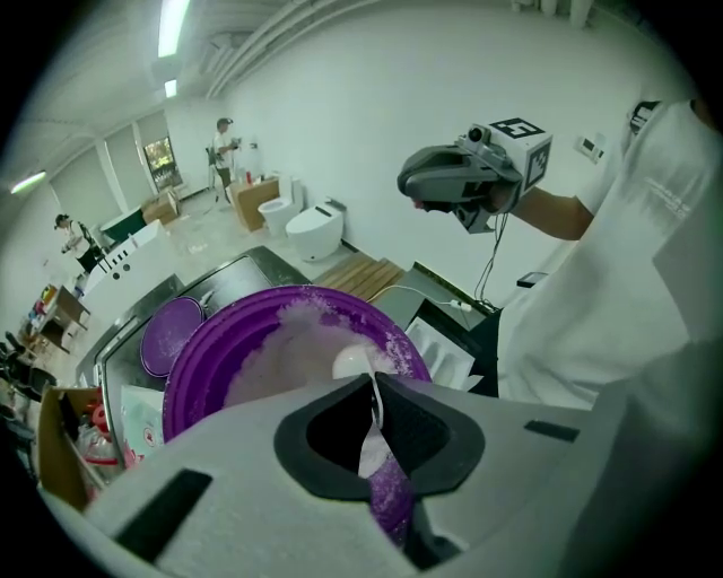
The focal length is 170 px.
Q1. Please verify whether the lens is less than 3 metres from the surface at (475, 300). Return JSON.
A1. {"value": true}

Q2. what depth is the surface at (468, 300) at
I need it in metres. Return JSON.
A2. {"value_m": 1.36}

Q3. Relative to the camera, is the surface at (451, 292) nearer than the surface at (252, 180)? Return JSON.
A3. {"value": true}

